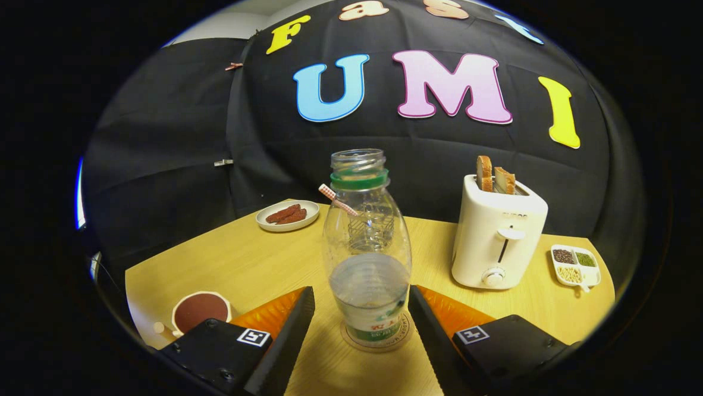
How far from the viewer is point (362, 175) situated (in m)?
0.098

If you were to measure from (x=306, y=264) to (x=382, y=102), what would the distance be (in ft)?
1.790

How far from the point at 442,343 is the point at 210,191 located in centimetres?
109.1

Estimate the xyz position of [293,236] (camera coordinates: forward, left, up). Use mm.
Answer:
(459, 144, -108)

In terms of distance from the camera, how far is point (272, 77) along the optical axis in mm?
703

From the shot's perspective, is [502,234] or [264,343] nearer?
[264,343]

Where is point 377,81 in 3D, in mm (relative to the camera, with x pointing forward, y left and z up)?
(511, -76, 425)

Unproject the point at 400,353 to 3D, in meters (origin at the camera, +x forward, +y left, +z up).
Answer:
(0.130, -0.047, -0.178)

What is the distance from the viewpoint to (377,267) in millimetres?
101

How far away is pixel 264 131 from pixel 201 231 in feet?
2.153

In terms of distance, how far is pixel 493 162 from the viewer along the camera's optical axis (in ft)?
1.396

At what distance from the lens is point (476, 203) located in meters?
0.191

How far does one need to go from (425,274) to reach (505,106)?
54.3 cm

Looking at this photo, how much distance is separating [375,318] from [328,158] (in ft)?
2.098

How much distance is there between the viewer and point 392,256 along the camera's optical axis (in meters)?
0.101

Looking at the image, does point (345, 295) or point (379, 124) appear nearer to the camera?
point (345, 295)

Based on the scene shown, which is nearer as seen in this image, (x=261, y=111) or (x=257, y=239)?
(x=257, y=239)

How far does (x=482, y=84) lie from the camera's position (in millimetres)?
363

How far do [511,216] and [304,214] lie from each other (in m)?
0.524

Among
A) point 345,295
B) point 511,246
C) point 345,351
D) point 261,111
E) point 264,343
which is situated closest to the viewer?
point 264,343

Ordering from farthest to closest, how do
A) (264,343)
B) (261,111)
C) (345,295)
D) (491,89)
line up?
(261,111) > (491,89) > (345,295) > (264,343)

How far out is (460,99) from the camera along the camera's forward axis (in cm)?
41.4

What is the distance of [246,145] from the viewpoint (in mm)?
880
